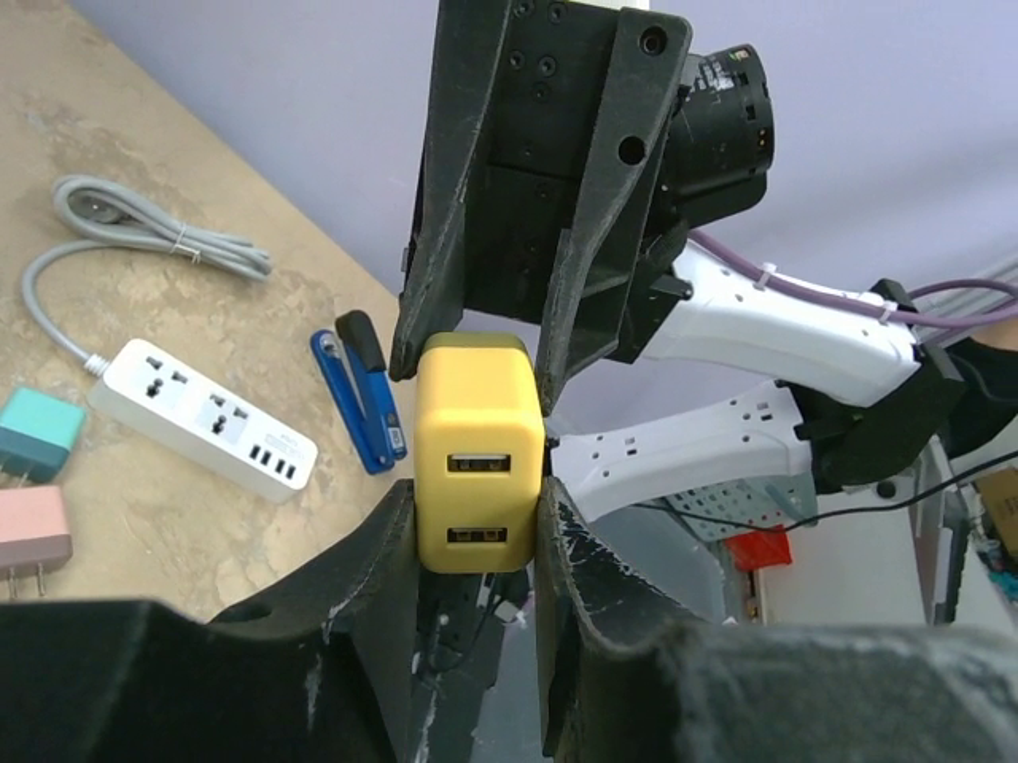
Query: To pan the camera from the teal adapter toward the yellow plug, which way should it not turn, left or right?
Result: left
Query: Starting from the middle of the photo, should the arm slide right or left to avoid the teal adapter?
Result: right
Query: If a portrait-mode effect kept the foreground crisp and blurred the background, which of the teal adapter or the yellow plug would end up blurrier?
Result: the teal adapter
